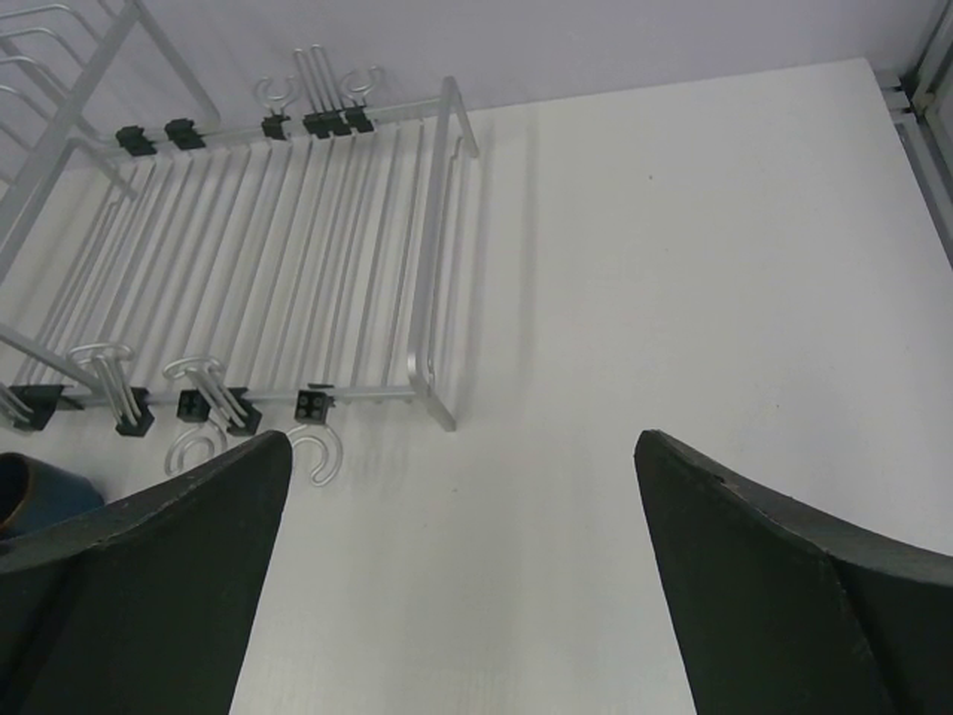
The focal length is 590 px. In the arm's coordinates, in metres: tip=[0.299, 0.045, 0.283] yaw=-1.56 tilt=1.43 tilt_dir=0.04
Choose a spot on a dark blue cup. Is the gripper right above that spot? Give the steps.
Dark blue cup: at (40, 495)
Where the gripper would land: (557, 610)
Gap right in the picture ~ -0.361 m
Gap up in the picture ~ 0.077 m
Picture right, in the arm's axes = (cos(yaw), sin(yaw)) = (cos(-1.56), sin(-1.56)) = (0.011, -1.000)
Picture up, in the arm's axes = (-sin(yaw), cos(yaw)) = (1.000, 0.011)
Move = gap right * picture right + gap up * picture up = -0.361 * (0.011, -1.000) + 0.077 * (1.000, 0.011) = (0.073, 0.362) m
Goal = tip + move = (0.299, 0.045) + (0.073, 0.362) = (0.372, 0.407) m
Length of the move = sqrt(0.073**2 + 0.362**2) = 0.369 m
Lined up (within 0.02 m)? 0.369 >= 0.02, so no
